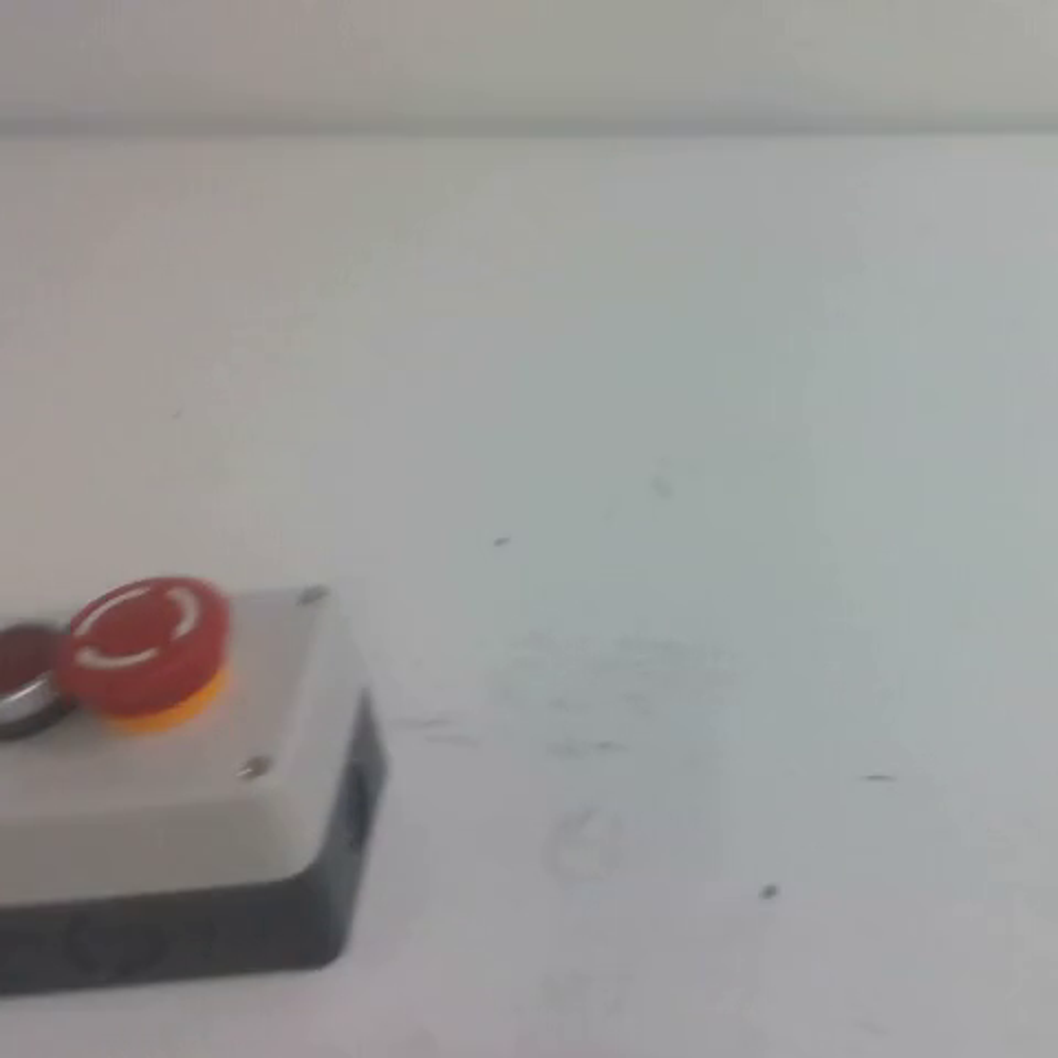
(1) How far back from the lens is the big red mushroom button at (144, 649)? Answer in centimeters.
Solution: 31.0
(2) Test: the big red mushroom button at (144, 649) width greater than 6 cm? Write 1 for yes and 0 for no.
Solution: 0
